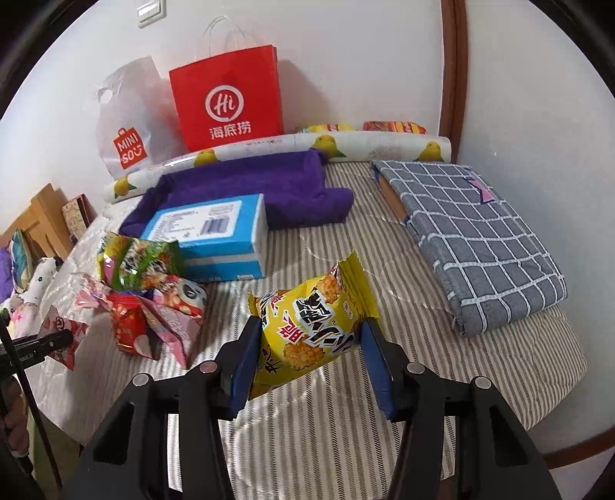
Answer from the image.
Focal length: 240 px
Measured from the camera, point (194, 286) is 21 centimeters away.
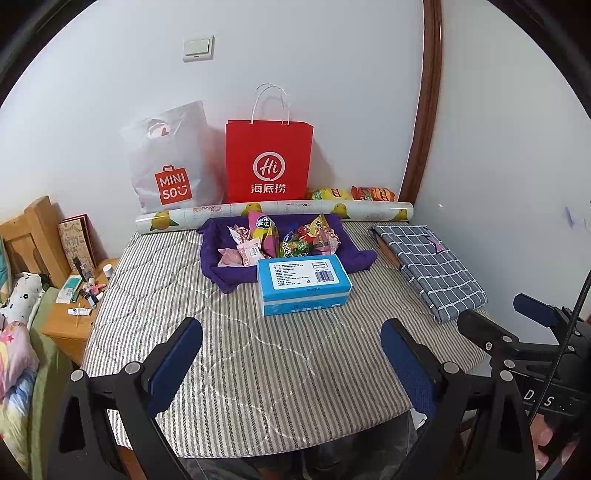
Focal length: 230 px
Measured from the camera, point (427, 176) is 73 centimeters away.
